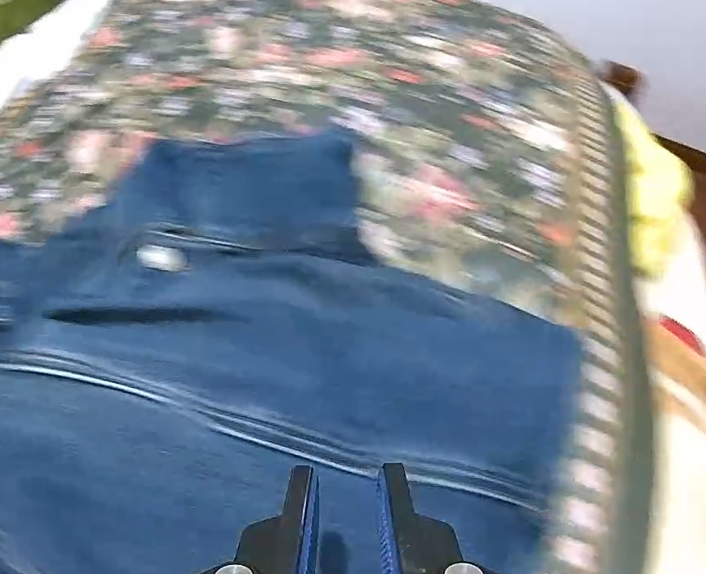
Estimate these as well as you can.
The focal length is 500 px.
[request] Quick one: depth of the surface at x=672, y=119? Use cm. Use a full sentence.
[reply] The surface at x=672, y=119 has a depth from the camera of 137.1 cm.
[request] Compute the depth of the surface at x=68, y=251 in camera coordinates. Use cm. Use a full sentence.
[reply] The camera is separated from the surface at x=68, y=251 by 34.9 cm.
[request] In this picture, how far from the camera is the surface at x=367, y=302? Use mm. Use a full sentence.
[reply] From where the picture was taken, the surface at x=367, y=302 is about 272 mm away.
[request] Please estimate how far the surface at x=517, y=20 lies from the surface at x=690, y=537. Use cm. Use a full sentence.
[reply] The vector from the surface at x=517, y=20 to the surface at x=690, y=537 has a length of 63.0 cm.
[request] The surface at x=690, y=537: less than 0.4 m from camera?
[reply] Yes.
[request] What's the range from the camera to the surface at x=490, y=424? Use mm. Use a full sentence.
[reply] Relative to the camera, the surface at x=490, y=424 sits at a depth of 214 mm.
